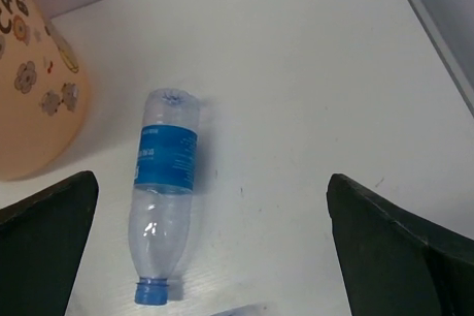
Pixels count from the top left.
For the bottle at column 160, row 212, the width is 60 mm.
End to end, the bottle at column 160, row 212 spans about 219 mm.
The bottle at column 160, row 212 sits 404 mm from the camera.
